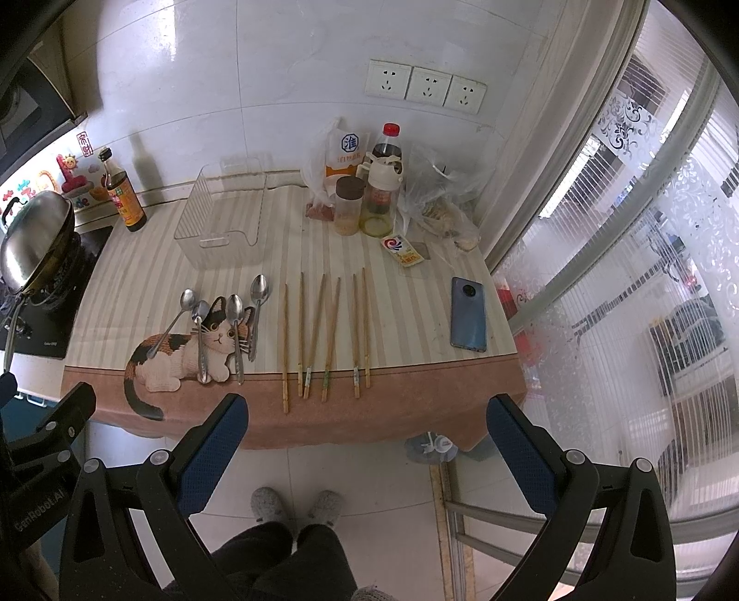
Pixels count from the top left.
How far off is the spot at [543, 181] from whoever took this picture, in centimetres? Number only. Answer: 49.0
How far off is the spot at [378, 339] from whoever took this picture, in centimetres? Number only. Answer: 49.2
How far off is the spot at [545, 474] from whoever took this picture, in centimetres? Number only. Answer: 6.4
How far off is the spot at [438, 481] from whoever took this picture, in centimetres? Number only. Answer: 105.7
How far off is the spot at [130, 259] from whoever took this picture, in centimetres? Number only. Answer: 48.8
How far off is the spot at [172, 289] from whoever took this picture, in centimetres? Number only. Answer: 47.0
